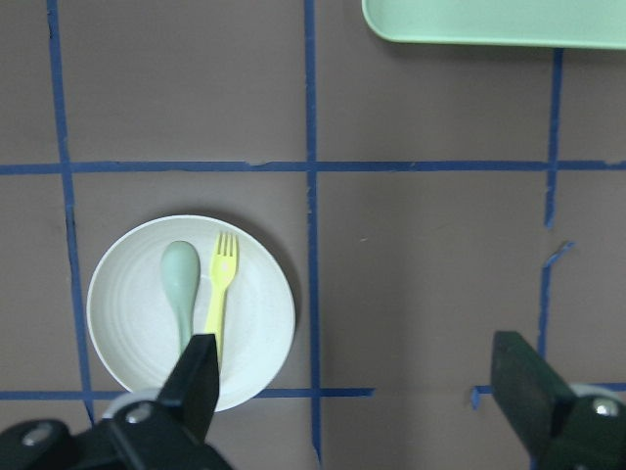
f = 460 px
Between saying the pale-green rectangular tray at (551, 23) is on the photo's right and saying it is on the photo's left, which is accurate, the second or the first?
Options: the second | the first
the first
From the camera's view, which side of the gripper, left or right, is the same side the fork at (225, 258) is on?
Options: right | left
left
